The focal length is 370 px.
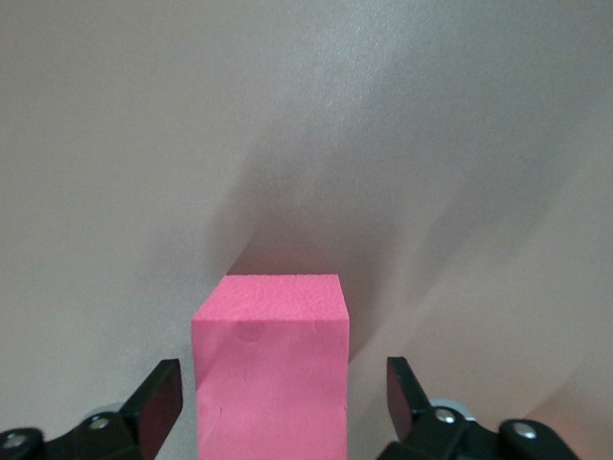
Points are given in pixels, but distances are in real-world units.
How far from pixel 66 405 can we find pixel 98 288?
7.2 cm

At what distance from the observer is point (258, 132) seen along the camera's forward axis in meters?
0.181

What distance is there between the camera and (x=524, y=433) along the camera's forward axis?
95 millimetres

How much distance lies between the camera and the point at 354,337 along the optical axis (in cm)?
19.8

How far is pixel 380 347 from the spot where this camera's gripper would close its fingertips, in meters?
0.061

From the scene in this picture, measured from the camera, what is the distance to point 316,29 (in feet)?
0.568

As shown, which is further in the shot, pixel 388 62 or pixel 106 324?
pixel 106 324

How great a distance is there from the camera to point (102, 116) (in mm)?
180

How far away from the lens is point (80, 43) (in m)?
0.175

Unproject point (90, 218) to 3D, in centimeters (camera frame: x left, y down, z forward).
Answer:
(11.2, -0.6, 18.9)

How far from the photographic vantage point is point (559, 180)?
18.3cm

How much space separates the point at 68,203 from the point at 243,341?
0.410ft

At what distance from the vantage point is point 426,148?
0.596ft

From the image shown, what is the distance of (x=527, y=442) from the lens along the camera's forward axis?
0.093 m

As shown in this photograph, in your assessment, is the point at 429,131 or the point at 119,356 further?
the point at 119,356

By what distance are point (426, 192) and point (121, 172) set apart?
0.153 m

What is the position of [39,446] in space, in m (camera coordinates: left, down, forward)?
(0.072, 0.057, 0.098)

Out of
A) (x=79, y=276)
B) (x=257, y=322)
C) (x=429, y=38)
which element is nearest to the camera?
(x=257, y=322)

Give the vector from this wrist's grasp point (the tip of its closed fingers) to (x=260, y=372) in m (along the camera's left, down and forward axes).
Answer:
(0.007, -0.008, -0.028)

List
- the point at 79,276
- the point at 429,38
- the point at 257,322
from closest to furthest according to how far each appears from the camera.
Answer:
the point at 257,322
the point at 429,38
the point at 79,276

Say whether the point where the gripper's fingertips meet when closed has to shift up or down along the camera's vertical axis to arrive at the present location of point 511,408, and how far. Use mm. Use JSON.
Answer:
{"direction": "down", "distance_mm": 39}

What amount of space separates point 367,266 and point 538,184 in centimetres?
9.5

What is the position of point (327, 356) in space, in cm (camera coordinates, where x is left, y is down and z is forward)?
(-0.7, 4.6, 13.5)

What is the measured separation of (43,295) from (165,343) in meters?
0.069

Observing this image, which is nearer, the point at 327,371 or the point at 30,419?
the point at 327,371

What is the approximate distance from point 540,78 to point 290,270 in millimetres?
153

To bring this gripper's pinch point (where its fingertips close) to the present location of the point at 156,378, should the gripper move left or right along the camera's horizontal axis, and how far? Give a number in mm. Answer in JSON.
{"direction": "left", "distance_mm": 44}
